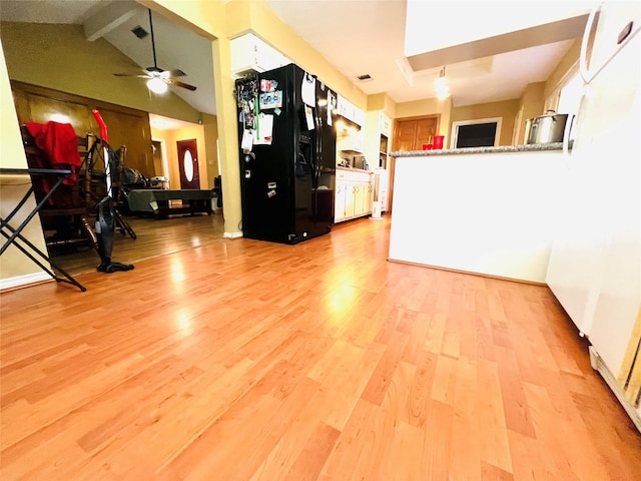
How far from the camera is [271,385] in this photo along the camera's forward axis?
856mm

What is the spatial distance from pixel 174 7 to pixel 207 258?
2267 millimetres

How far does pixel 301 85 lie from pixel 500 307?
8.64ft

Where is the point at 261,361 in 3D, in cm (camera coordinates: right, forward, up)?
(-23, 97, -47)

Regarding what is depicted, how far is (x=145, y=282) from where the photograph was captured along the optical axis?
1.72 m

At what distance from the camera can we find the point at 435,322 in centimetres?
127

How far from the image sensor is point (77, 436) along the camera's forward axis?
67cm

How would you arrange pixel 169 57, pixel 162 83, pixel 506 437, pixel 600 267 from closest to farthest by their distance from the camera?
pixel 506 437
pixel 600 267
pixel 162 83
pixel 169 57

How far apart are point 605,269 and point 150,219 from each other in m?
5.85

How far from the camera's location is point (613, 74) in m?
1.00

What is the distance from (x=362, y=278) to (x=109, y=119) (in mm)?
6551

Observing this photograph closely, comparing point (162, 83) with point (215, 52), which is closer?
point (215, 52)

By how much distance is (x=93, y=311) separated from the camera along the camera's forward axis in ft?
4.38

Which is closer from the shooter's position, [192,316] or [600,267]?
[600,267]

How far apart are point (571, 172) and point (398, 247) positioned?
3.85 feet

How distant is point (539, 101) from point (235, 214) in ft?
18.3

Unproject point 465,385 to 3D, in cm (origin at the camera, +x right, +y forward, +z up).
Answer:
(50, 86, -50)

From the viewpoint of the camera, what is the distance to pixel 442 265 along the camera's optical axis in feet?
6.76

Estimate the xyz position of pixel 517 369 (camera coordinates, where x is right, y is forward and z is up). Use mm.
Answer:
(743, 947, -486)

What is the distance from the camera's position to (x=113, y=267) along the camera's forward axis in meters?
1.91

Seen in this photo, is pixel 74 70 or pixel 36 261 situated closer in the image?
pixel 36 261

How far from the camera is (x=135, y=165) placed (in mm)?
5832

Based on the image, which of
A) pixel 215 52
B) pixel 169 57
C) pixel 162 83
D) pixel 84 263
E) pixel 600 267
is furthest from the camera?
pixel 169 57
